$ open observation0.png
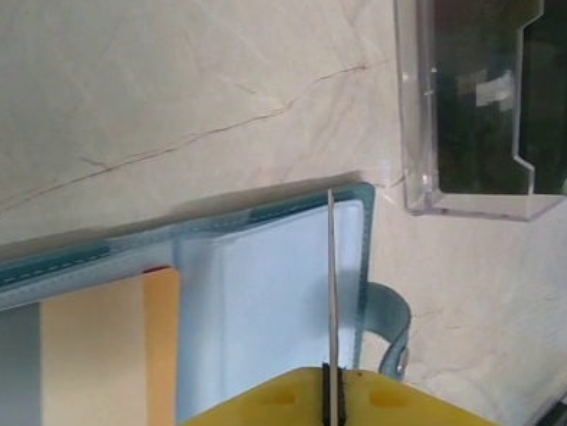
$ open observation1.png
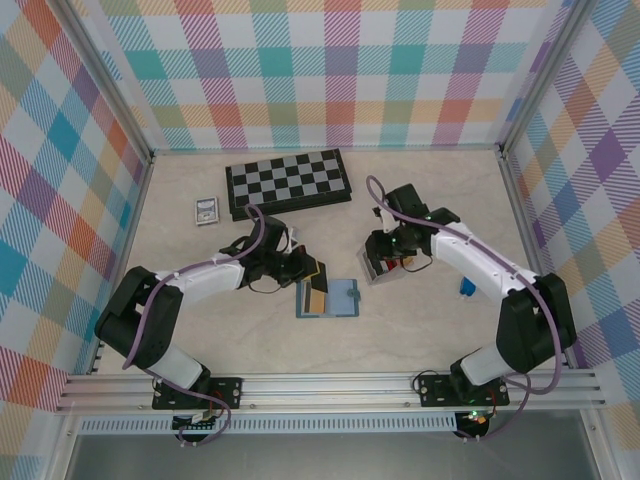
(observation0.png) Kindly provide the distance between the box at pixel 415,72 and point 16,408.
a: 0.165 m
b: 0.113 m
a
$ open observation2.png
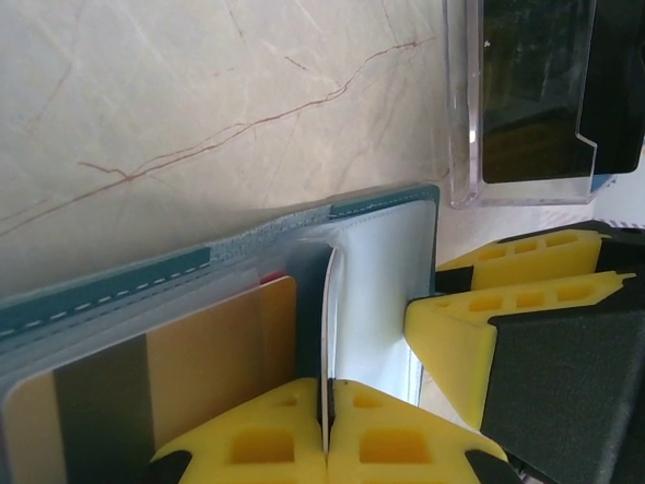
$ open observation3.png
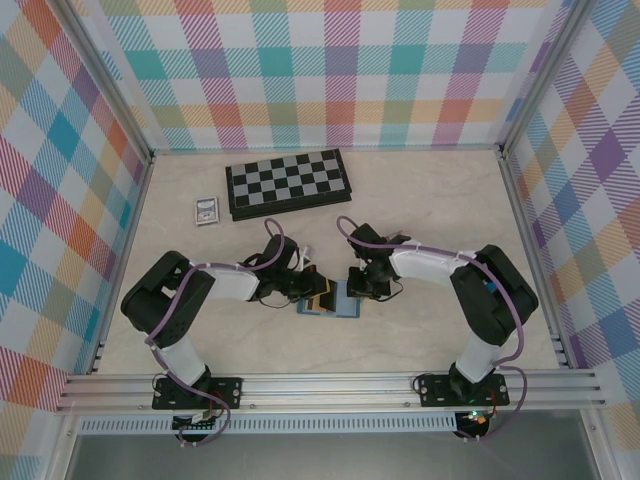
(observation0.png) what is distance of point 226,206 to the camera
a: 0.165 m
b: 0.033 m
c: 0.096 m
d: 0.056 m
a
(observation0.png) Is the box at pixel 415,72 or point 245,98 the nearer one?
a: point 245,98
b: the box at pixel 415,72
a
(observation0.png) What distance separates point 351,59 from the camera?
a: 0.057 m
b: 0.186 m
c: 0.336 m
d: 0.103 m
b
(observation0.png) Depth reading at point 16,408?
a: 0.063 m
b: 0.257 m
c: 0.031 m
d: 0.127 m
d
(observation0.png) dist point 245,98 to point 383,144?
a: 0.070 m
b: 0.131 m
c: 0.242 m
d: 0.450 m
a
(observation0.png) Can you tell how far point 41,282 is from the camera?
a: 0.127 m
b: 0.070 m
a
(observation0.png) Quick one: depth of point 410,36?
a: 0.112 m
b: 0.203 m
b
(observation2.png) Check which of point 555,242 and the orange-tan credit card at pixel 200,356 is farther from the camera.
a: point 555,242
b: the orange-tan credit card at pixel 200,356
a
